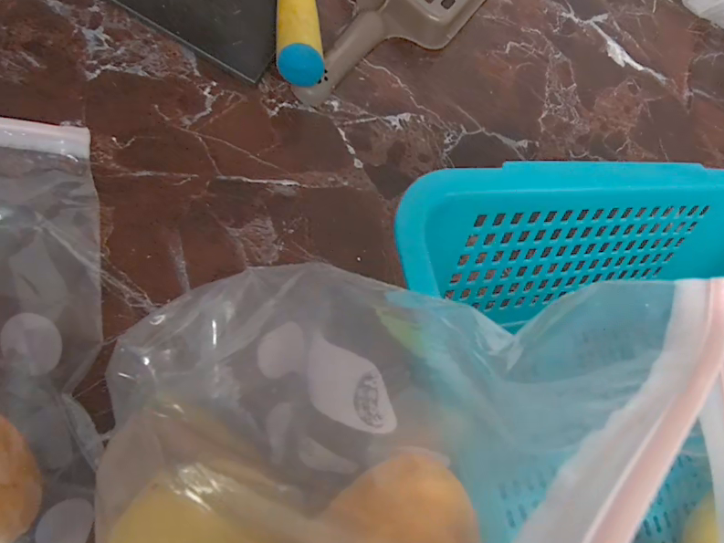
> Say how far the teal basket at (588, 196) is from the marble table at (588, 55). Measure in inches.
Somewhere around 10.1 inches.
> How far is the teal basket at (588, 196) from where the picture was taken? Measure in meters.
The depth is 0.307 meters.
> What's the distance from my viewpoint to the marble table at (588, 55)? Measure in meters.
Estimated at 0.514 meters.
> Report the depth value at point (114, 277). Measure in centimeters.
Somewhere near 33.7 centimeters.
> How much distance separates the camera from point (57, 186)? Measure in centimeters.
I'd estimate 34.1 centimeters.
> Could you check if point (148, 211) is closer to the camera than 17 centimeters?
no
